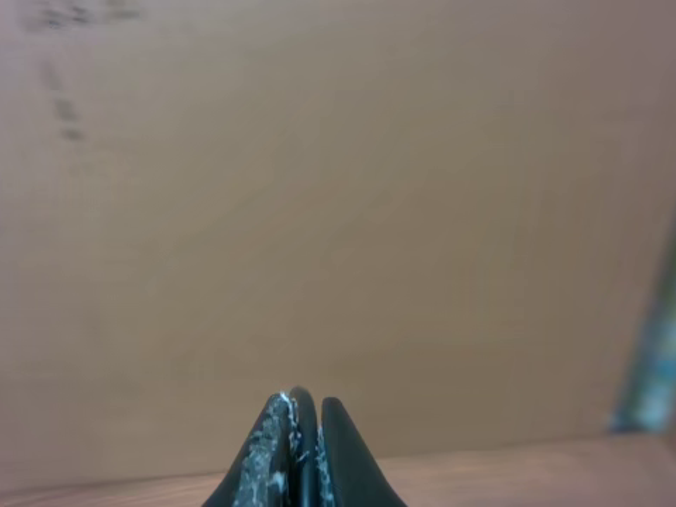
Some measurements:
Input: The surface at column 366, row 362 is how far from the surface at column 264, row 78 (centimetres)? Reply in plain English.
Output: The segment joining the surface at column 264, row 78 and the surface at column 366, row 362 has a length of 36.6 centimeters.
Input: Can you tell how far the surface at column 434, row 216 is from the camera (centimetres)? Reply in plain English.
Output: The surface at column 434, row 216 sits 49.7 centimeters from the camera.
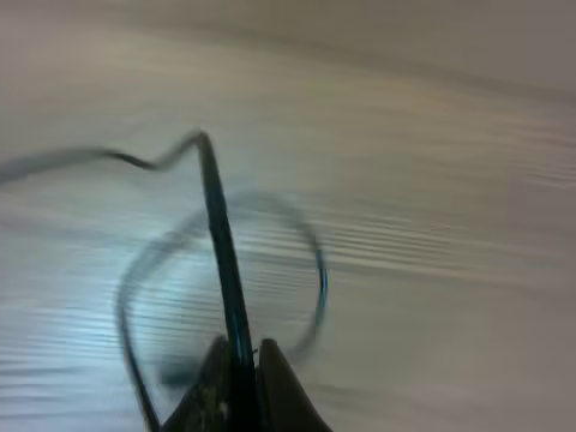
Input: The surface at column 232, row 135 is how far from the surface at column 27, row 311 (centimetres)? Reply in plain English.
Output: The segment joining the surface at column 27, row 311 and the surface at column 232, row 135 has a length of 18.1 centimeters.
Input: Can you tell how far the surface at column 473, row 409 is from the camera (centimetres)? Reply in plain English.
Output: The surface at column 473, row 409 sits 28.7 centimeters from the camera.
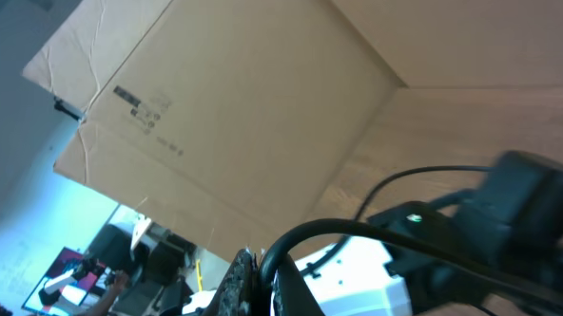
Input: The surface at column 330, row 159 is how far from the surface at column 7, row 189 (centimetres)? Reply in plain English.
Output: The segment joining the surface at column 7, row 189 and the surface at column 330, row 159 has a length of 394.5 centimeters.
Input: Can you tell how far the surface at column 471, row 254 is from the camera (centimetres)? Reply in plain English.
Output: The surface at column 471, row 254 sits 23.9 centimeters from the camera.
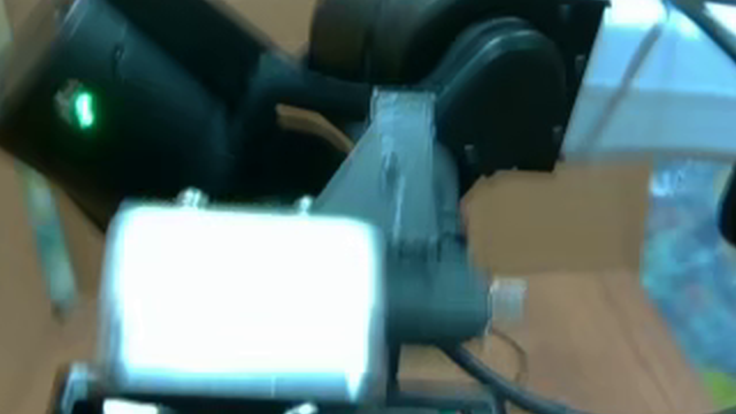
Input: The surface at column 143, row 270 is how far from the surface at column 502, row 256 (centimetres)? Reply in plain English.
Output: The segment joining the surface at column 502, row 256 and the surface at column 143, row 270 has a length of 99.5 centimeters.
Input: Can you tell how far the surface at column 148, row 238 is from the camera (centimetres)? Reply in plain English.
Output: The surface at column 148, row 238 sits 10.5 centimeters from the camera.
